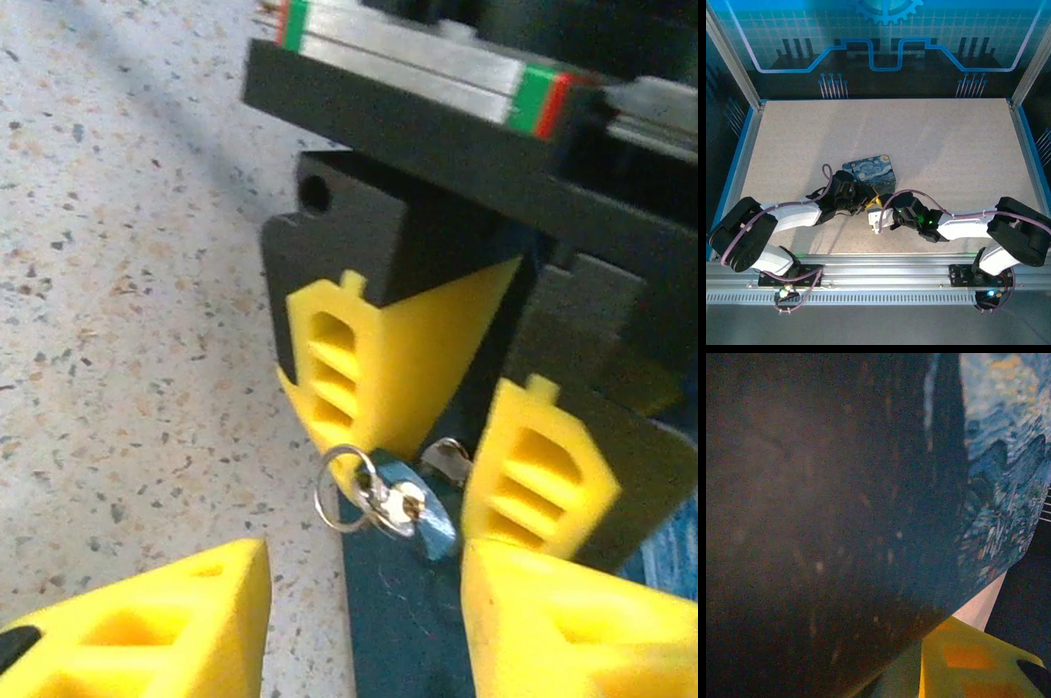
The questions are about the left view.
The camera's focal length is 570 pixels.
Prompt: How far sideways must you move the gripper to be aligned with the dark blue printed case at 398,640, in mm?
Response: The TCP must translate sideways to align with the dark blue printed case at 398,640, by 11 mm right.

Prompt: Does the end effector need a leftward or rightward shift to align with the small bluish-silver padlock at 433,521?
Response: To grasp the small bluish-silver padlock at 433,521, the jaws have to slide right.

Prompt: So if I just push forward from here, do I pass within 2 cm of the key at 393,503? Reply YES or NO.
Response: YES

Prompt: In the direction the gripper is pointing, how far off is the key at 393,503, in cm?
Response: In the gripper's forward direction, the gap from the tips to the key at 393,503 measures 2.3 cm.

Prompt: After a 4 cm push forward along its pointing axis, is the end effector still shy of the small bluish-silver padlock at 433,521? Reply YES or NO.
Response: NO

